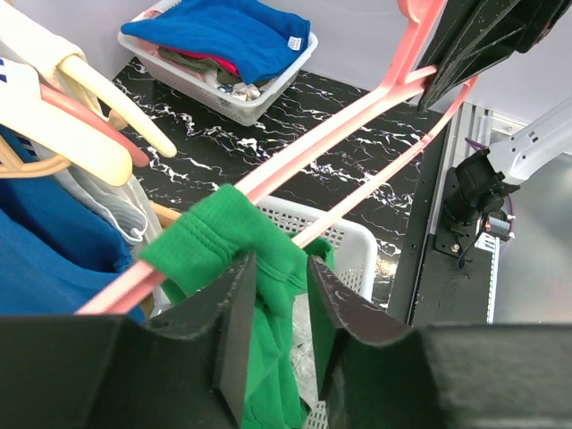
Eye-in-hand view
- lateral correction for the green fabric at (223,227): left
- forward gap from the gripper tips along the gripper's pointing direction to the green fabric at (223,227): 0.5 cm
